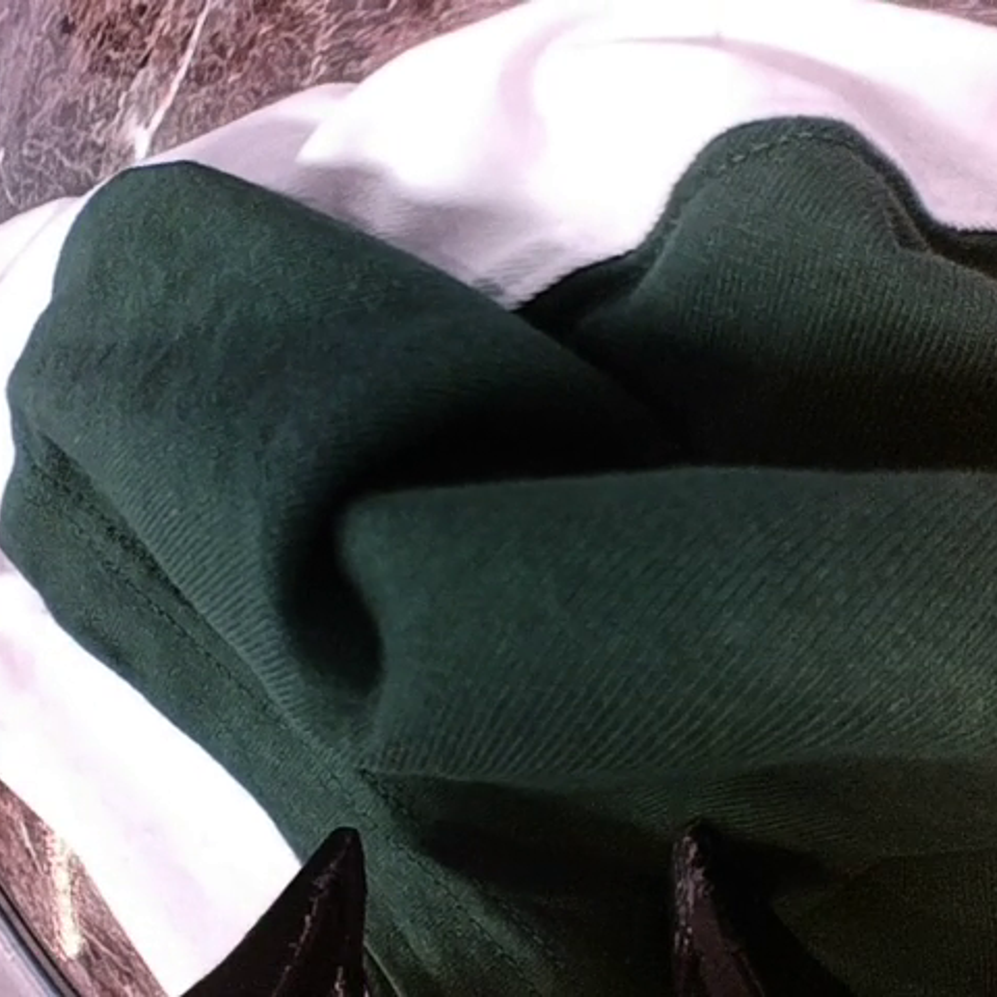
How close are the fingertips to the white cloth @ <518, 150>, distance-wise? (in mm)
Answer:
Approx. 101 millimeters
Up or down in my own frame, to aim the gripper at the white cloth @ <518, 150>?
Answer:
Up
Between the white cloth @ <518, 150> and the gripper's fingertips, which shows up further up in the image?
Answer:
The white cloth @ <518, 150>
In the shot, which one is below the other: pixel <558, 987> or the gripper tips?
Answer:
Pixel <558, 987>
